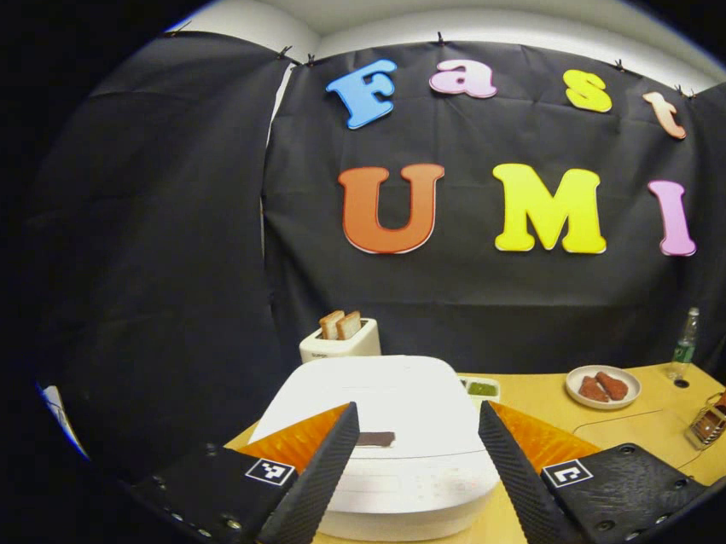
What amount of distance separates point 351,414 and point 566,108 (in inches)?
41.78

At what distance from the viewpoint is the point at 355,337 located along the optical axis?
0.535 meters

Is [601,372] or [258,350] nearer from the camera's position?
[601,372]

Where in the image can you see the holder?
[712,420]

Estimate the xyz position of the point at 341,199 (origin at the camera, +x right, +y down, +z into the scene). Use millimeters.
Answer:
(-74, -251, 817)

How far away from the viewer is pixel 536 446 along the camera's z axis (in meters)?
0.072

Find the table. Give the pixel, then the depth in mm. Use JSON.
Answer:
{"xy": [635, 429], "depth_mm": 212}

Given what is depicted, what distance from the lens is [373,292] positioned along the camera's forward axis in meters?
0.787

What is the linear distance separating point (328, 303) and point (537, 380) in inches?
25.06

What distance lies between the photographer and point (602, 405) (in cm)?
30.9

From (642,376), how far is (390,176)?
38.63 inches

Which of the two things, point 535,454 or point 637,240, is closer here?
point 535,454

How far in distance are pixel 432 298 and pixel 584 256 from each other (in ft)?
1.563

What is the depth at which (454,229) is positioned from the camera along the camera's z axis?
2.354ft

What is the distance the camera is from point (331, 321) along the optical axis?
21.55 inches

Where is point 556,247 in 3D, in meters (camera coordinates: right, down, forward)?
(0.534, -0.088, 0.619)

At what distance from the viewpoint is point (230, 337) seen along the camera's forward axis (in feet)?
2.371

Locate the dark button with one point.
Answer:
[375,439]

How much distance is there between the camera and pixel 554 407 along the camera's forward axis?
14.99 inches

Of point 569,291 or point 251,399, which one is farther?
point 251,399
